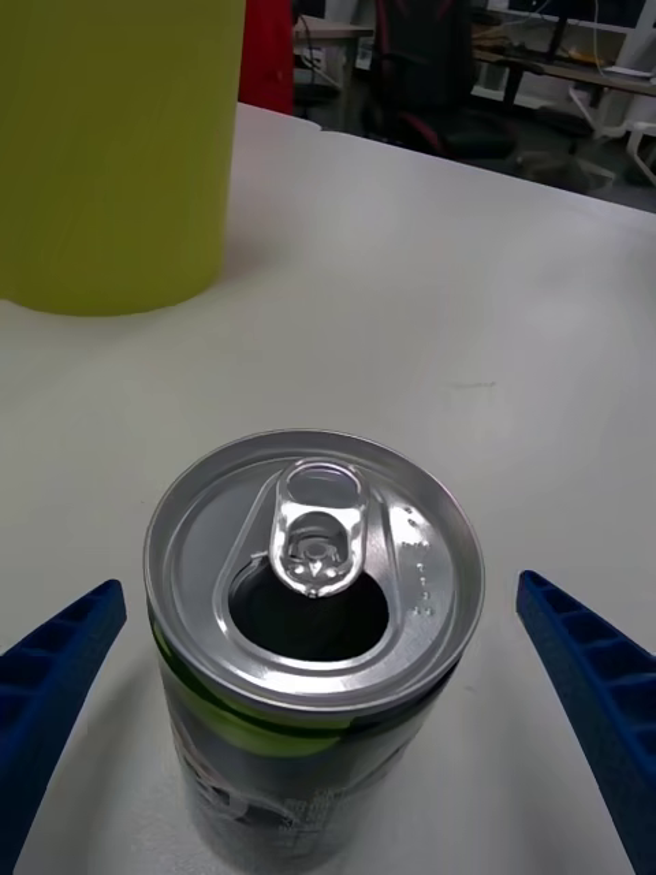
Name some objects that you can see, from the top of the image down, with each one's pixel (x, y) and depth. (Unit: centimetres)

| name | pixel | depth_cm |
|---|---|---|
| computer monitor | [317, 7] | 289.2 |
| wooden desk | [309, 32] | 255.7 |
| black office chair | [422, 75] | 223.7 |
| wooden desk | [584, 75] | 259.9 |
| yellow-green bucket | [116, 116] | 24.8 |
| silver soda can | [313, 596] | 7.8 |

